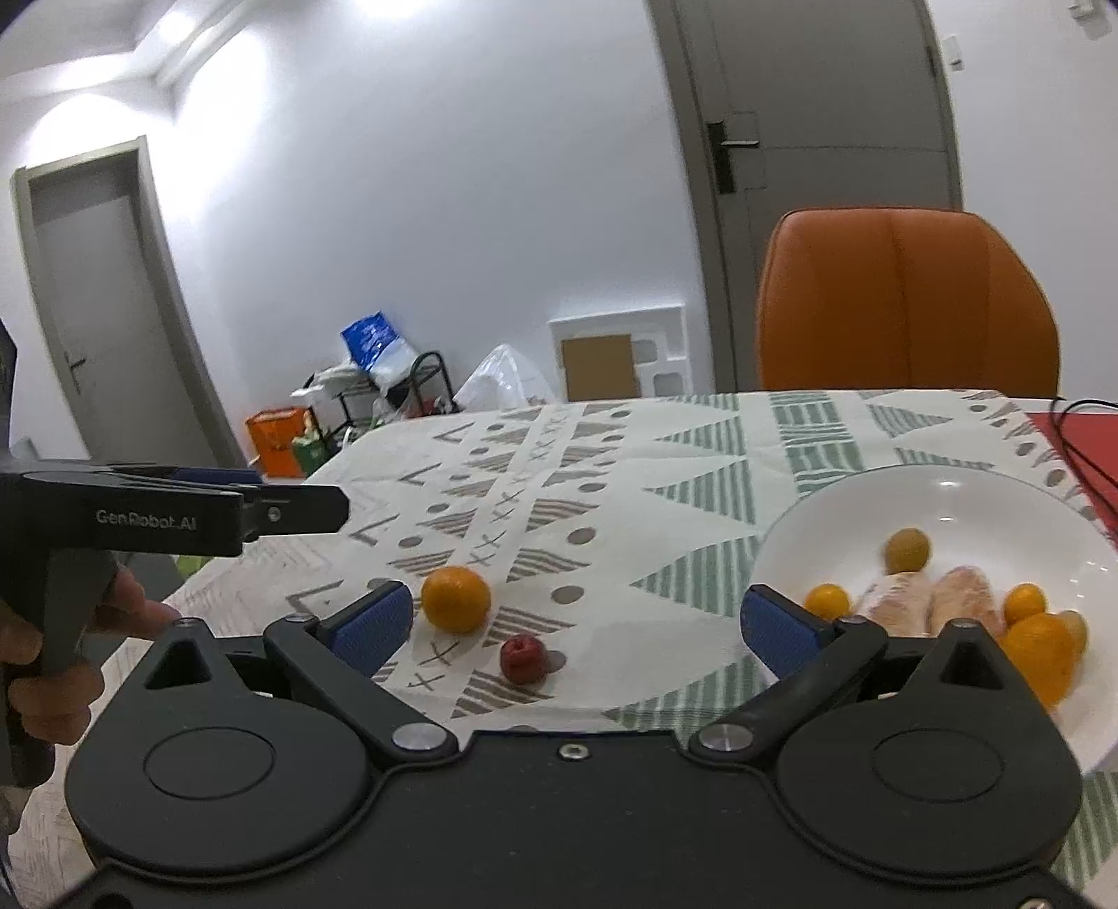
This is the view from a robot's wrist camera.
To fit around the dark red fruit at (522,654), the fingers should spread 0.02 m.
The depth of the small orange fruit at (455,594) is 0.27 m.
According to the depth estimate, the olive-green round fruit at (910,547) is 0.22 m from the camera.
